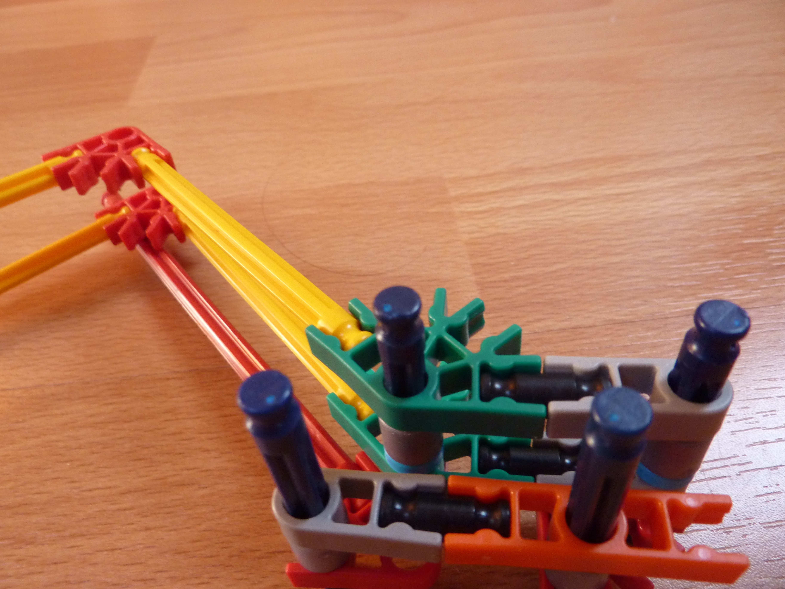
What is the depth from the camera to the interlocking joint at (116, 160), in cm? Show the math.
Edges: (58, 184), (163, 147)
Real size across the view ≈ 2.7 cm
Size in the image = sqrt((163 - 58)^2 + (184 - 147)^2) = 111 px
Focal length ≈ 570 px
Depth = focal length * real size / size in the image = 570 * 2.7 / 111 = 13.9 cm
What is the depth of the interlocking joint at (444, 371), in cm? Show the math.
Edges: (310, 349), (541, 363)
Real size across the view ≈ 3.5 cm
Size in the image = sqrt((541 - 310)^2 + (363 - 349)^2) = 231 px
Depth = focal length * real size / size in the image = 570 * 3.5 / 231 = 8.6 cm
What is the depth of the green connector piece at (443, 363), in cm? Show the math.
Edges: (310, 348), (541, 361)
Real size across the view ≈ 3.5 cm
Size in the image = sqrt((541 - 310)^2 + (361 - 348)^2) = 231 px
Depth = focal length * real size / size in the image = 570 * 3.5 / 231 = 8.6 cm
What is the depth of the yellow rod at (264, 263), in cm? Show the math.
Edges: (134, 157), (360, 342)
Real size across the view ≈ 5.9 cm
Size in the image = sqrt((360 - 134)^2 + (342 - 157)^2) = 292 px
Depth = focal length * real size / size in the image = 570 * 5.9 / 292 = 11.5 cm
